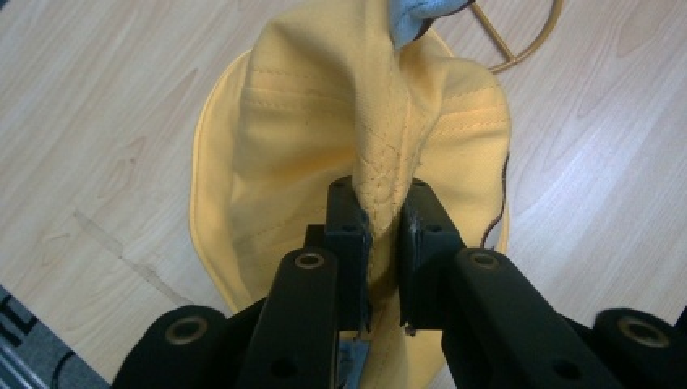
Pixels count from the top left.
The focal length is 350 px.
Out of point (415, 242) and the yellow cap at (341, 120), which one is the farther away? the yellow cap at (341, 120)
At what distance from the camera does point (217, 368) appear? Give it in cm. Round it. 5 cm
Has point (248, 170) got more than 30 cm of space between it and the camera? no
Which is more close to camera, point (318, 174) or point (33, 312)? point (318, 174)
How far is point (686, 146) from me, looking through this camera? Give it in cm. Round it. 25 cm
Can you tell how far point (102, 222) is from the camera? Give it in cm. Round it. 29 cm
